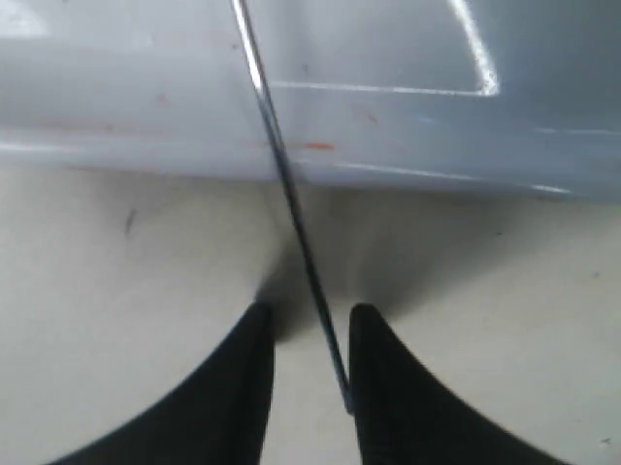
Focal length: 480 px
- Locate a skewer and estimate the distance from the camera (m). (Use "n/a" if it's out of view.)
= (292, 203), 0.11 m
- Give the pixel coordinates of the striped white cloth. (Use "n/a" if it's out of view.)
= n/a
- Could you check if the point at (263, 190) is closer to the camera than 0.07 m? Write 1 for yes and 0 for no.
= 0
